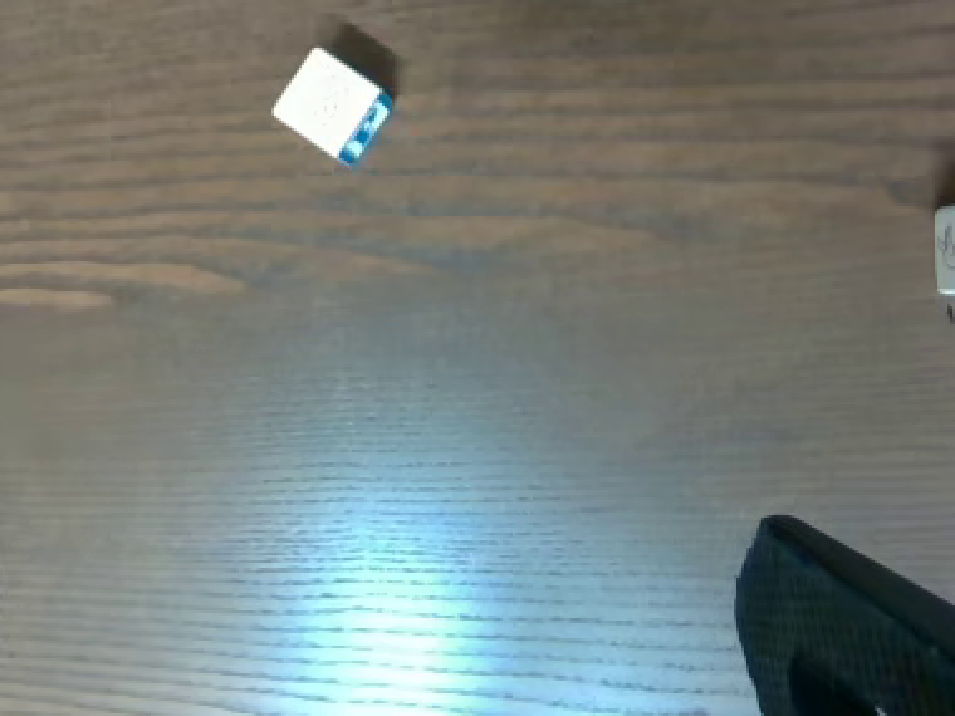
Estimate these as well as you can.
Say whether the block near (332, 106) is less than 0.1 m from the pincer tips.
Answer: no
